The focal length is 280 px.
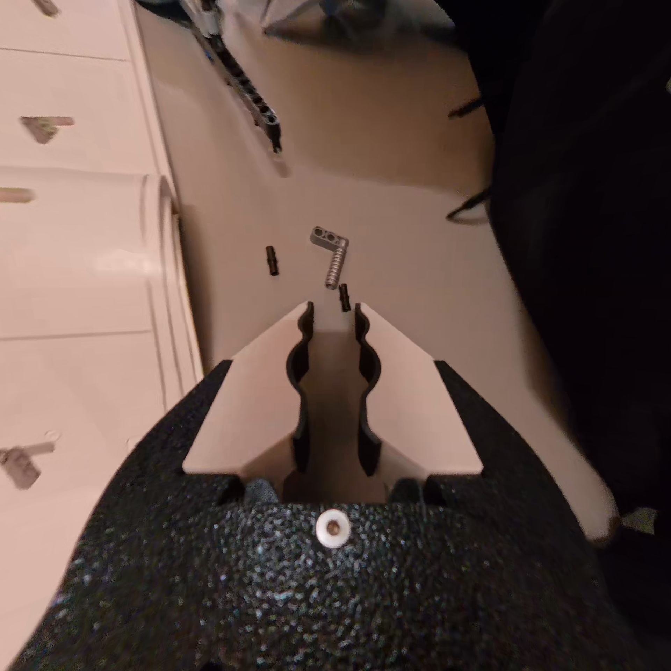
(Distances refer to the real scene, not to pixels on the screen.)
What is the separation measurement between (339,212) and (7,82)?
0.571ft

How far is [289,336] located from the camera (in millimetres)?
108

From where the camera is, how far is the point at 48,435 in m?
0.105

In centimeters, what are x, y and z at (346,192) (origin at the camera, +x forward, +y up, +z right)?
(18.8, 9.5, 0.7)

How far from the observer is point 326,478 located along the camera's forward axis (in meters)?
0.138

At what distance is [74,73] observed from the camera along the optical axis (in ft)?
0.488

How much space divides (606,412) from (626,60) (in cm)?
19.7

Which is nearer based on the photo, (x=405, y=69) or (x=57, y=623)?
(x=57, y=623)

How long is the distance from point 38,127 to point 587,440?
1.203 feet

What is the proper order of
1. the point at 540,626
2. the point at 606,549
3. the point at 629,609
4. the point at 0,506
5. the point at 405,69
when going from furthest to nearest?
1. the point at 405,69
2. the point at 606,549
3. the point at 629,609
4. the point at 0,506
5. the point at 540,626

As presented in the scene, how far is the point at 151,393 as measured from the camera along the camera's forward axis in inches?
4.54

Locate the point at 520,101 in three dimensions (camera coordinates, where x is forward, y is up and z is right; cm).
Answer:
(20.0, 16.6, 13.2)

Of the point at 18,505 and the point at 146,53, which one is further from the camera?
the point at 146,53

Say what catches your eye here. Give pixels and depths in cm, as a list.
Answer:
- ribbed shaft (337,266): 16.4 cm
- booklet (72,217): 10.5 cm
- small black pin (344,297): 16.2 cm

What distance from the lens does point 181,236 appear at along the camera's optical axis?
0.147 meters

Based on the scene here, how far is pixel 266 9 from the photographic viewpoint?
191mm

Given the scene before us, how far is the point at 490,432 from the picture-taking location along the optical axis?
0.072 meters

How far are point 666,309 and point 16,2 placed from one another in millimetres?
376
